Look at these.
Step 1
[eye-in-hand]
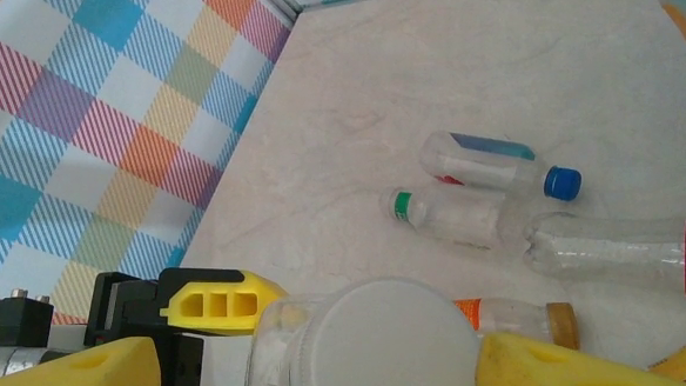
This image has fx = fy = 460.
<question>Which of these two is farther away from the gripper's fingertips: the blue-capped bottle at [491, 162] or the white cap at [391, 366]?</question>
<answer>the blue-capped bottle</answer>
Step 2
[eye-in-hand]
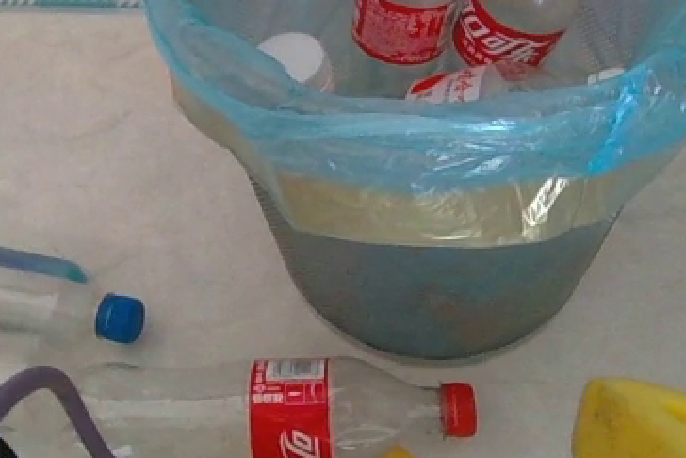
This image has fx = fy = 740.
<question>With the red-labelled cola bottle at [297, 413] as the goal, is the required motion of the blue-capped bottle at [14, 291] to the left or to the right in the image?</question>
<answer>right</answer>
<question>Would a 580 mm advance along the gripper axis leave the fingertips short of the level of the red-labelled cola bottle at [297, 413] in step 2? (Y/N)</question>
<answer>N</answer>
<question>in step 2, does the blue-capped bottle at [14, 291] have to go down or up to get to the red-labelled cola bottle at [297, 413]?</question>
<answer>down</answer>
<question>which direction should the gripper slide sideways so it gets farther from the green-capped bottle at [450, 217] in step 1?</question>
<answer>left</answer>
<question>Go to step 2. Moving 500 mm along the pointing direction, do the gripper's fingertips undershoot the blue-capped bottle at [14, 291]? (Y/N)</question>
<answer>N</answer>
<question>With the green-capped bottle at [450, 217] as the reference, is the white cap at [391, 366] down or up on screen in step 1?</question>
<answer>down</answer>
